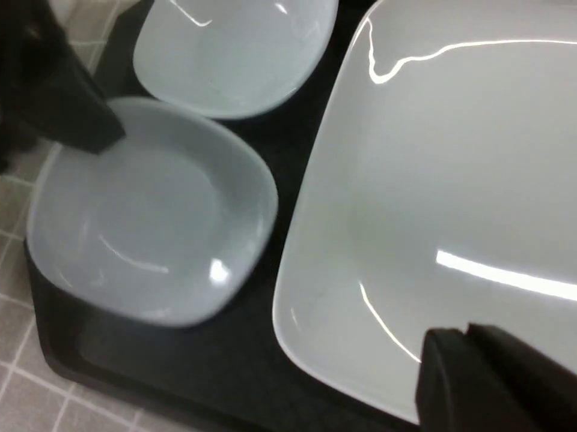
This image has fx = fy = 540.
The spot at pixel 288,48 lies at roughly 0.364 meters from the camera.
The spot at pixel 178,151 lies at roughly 0.315 meters from the camera.
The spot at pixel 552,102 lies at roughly 0.314 meters from the camera.
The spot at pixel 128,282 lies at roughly 0.318 meters from the camera.
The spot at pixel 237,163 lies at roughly 0.313 meters from the camera.
